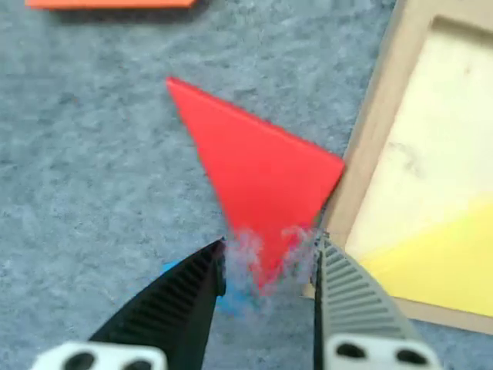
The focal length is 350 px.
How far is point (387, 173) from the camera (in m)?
0.14
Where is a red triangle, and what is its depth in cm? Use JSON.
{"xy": [273, 179], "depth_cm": 13.0}
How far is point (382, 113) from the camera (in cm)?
11.9
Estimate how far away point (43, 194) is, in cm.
14.3
